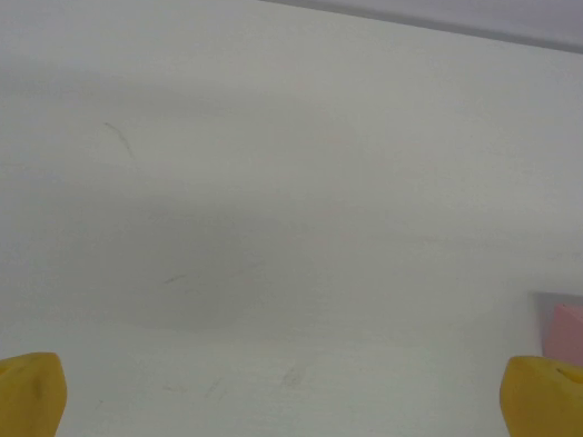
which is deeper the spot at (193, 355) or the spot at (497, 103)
Probably the spot at (497, 103).
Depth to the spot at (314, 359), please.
Around 28.1 centimeters.
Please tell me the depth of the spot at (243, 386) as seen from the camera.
26.4 centimeters from the camera.
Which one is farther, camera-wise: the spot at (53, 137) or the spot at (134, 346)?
The spot at (53, 137).
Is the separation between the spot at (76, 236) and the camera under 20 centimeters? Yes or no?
No.
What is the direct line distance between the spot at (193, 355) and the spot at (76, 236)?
Approximately 11.5 centimeters.
